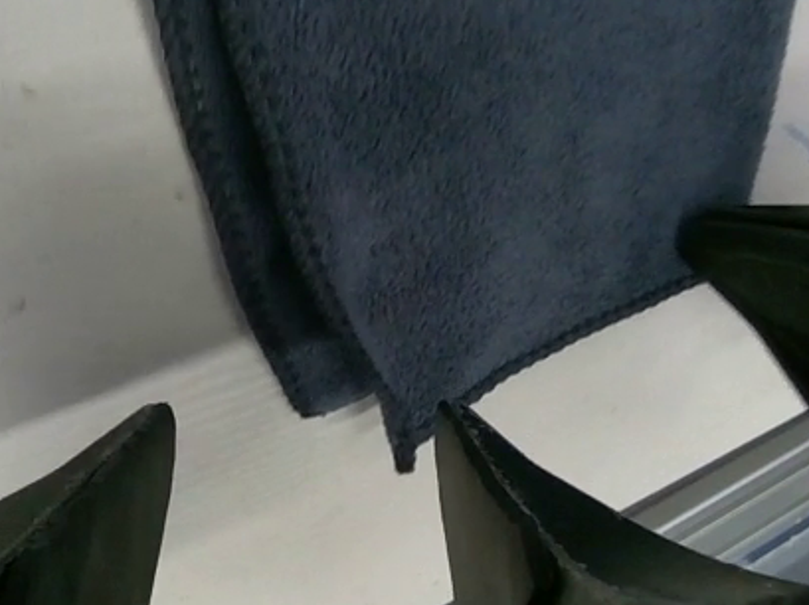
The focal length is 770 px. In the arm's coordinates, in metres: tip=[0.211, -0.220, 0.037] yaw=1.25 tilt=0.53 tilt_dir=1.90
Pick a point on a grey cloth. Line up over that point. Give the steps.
Grey cloth: at (475, 36)
Going straight down, the gripper lands at: (264, 349)
Gap right in the image: about 0.046 m
Gap up in the image: about 0.062 m
Image right, in the arm's axes = (cos(yaw), sin(yaw)) = (cos(1.25), sin(1.25)) = (0.315, 0.949)
Image up, in the arm's axes = (-sin(yaw), cos(yaw)) = (-0.949, 0.315)
Move = gap right * image right + gap up * image up = 0.046 * (0.315, 0.949) + 0.062 * (-0.949, 0.315) = (-0.044, 0.063) m
Target = tip + move = (0.211, -0.220) + (-0.044, 0.063) = (0.167, -0.157) m
Distance to move = sqrt((-0.044)^2 + 0.063^2) = 0.077 m
Already lined up (within 0.02 m)? 0.077 >= 0.02, so no
